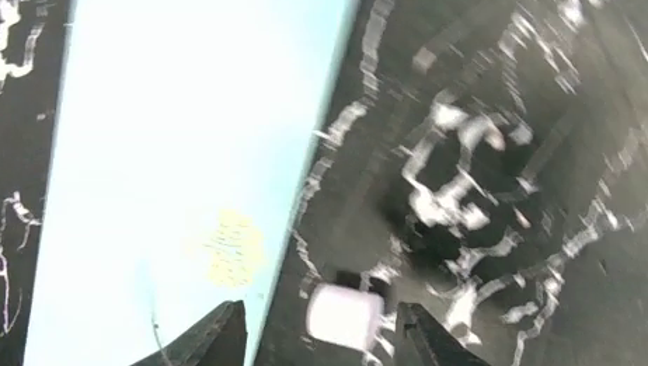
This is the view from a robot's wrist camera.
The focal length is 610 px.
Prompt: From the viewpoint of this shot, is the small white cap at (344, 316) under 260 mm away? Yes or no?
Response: yes

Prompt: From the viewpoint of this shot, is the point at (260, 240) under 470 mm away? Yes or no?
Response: yes

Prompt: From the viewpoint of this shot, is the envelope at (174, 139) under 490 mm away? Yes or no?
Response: yes

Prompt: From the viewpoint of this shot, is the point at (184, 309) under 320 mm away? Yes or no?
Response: yes

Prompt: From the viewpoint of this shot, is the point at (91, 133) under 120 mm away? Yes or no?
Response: no

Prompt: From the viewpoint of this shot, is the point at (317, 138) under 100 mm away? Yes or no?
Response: no

